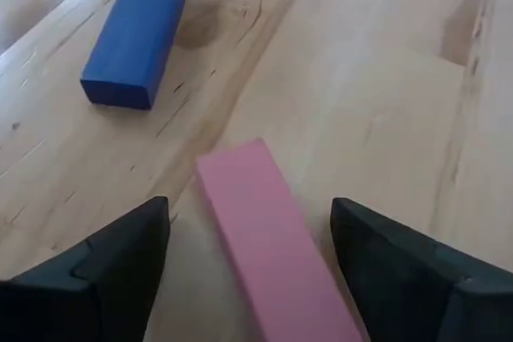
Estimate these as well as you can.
Which direction, left or right, aligns the end effector with the blue block seen at (122, 74)?

Left

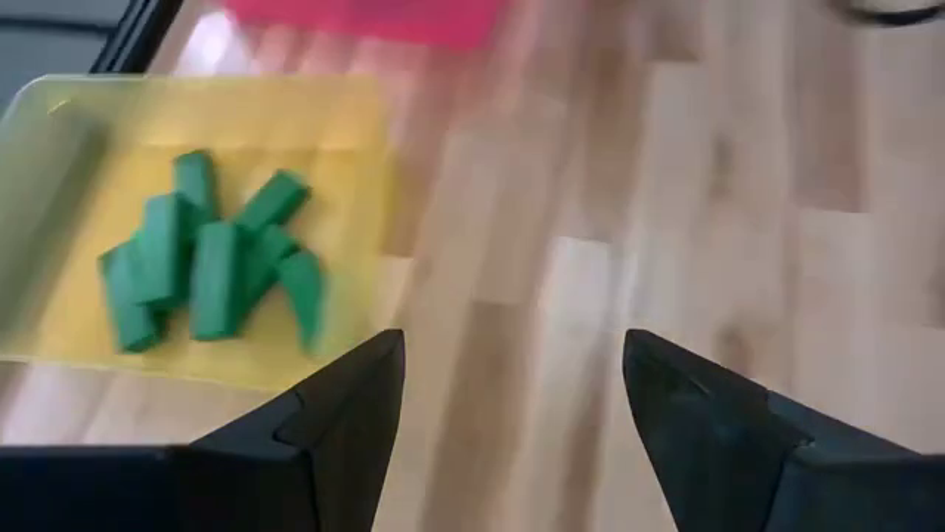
Which direction, left or right, aligns the end effector with the green block seen at (281, 197)?

Left

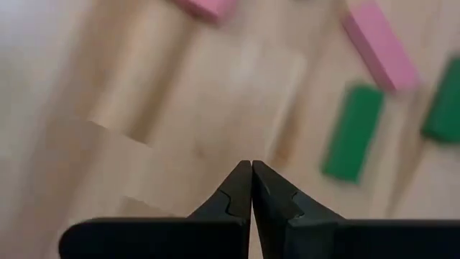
Which direction, left or right, aligns the end effector with the pink block seen at (366, 24)?

Right

